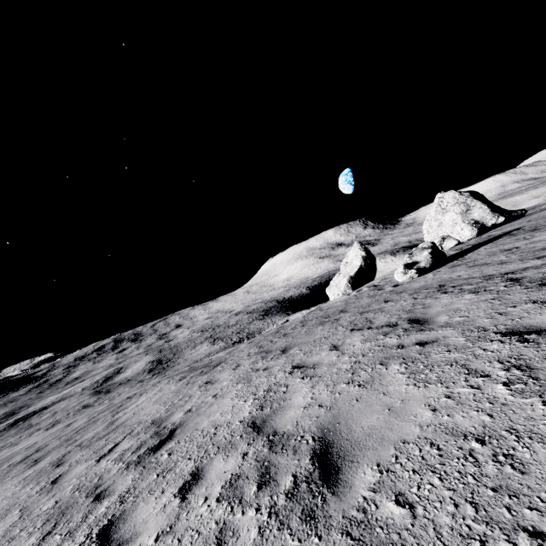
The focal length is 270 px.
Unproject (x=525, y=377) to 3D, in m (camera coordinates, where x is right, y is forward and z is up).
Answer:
(2.56, 2.78, -1.06)

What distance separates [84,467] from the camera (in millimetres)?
5965

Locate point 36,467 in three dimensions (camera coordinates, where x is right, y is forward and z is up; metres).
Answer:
(-6.71, 7.73, -5.52)

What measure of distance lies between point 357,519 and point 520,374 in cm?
225

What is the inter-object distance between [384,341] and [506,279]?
137 inches

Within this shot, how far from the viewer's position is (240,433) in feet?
14.2

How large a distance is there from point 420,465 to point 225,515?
191cm

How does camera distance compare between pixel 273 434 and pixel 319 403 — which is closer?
pixel 273 434

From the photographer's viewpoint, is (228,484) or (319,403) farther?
(319,403)

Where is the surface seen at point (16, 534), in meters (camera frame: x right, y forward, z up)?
(-3.97, 4.23, -4.05)

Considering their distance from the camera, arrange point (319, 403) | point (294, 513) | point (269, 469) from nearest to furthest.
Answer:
point (294, 513) → point (269, 469) → point (319, 403)

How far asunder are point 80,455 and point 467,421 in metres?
8.80

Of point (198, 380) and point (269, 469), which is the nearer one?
point (269, 469)

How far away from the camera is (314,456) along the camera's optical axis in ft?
9.76

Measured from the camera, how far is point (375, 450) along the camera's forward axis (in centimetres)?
266

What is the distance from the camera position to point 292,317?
7938cm

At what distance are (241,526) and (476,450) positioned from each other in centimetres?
212

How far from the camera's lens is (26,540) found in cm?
392

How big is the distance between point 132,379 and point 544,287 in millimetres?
90007

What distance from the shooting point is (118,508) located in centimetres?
372

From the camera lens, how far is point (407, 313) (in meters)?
6.97

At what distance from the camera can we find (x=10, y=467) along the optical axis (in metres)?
9.45

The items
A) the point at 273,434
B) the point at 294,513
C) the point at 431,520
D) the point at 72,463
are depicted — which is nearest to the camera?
the point at 431,520
